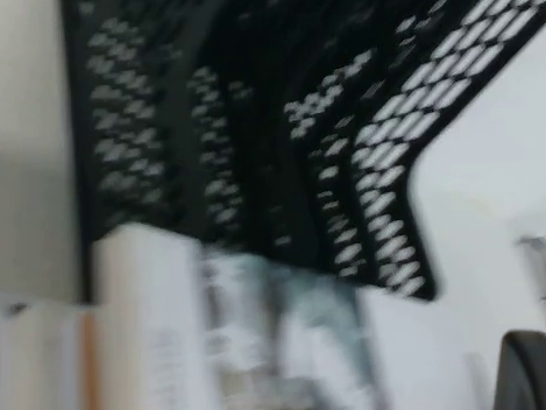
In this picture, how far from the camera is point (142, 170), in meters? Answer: Roughly 0.381 meters from the viewpoint.
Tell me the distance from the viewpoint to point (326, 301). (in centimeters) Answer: Maybe 30.2 centimeters.
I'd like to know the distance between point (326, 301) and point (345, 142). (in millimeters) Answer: I get 292 millimeters.
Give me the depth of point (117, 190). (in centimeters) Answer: That's 39.0 centimeters.
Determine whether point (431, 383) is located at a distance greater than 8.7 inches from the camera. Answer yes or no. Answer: yes
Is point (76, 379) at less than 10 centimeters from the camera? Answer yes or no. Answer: no
